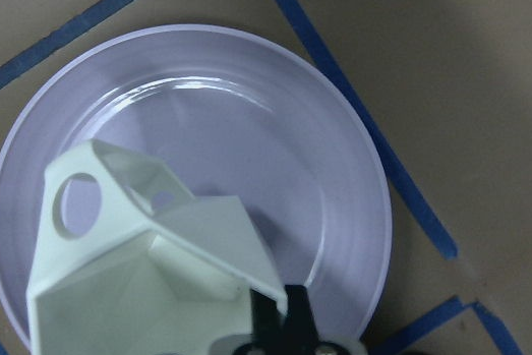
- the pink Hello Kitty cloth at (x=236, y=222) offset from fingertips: No pink Hello Kitty cloth visible
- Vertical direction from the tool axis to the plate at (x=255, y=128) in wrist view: Up
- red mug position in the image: Red mug not visible
